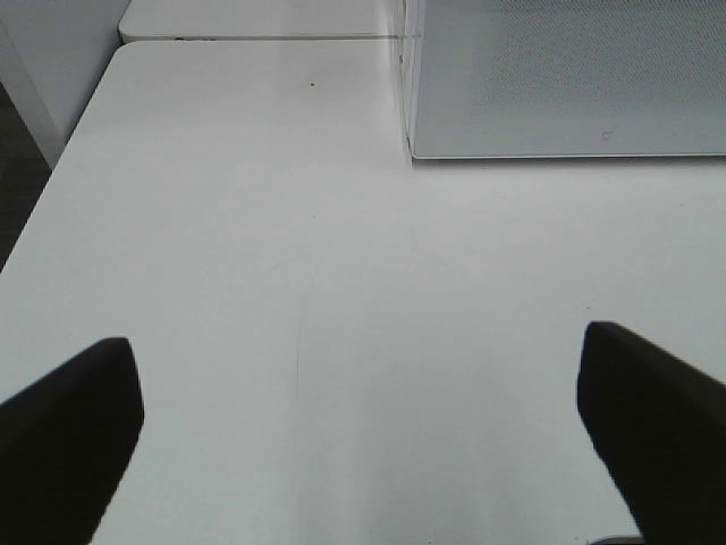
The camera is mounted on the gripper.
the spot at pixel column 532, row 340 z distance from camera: 418 mm.
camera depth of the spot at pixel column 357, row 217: 501 mm.
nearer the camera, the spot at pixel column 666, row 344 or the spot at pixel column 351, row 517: The spot at pixel column 351, row 517.
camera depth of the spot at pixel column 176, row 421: 379 mm.
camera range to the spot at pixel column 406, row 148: 563 mm.
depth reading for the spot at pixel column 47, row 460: 89 mm.
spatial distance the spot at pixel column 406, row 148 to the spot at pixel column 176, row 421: 332 mm.
